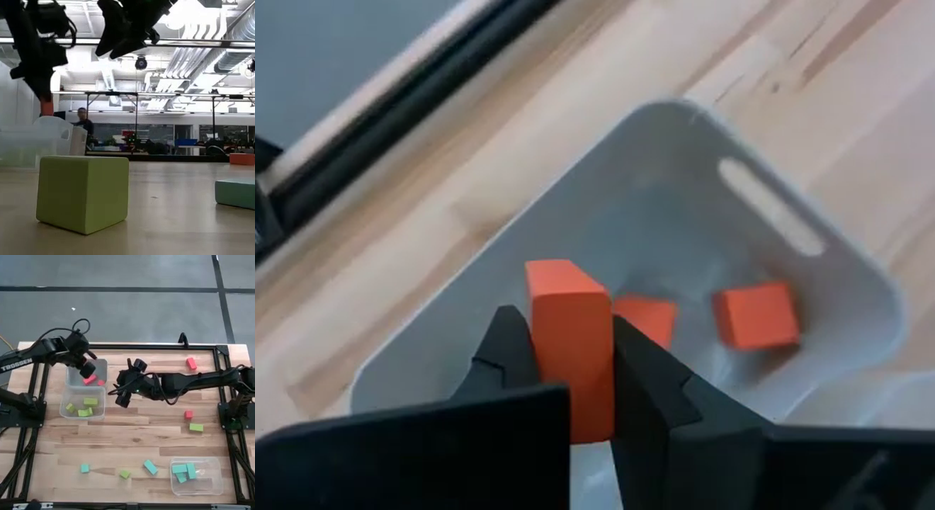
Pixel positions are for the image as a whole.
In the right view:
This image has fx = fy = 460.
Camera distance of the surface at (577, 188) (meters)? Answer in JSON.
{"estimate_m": 0.219}
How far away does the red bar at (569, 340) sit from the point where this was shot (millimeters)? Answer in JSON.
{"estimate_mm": 85}
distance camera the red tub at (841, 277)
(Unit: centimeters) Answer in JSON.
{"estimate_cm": 20.3}
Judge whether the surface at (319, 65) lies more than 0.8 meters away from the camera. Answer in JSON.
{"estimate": true}
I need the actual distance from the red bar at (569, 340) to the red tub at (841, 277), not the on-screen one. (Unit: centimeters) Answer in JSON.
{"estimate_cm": 16.1}
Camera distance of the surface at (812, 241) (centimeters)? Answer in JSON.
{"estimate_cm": 20.5}
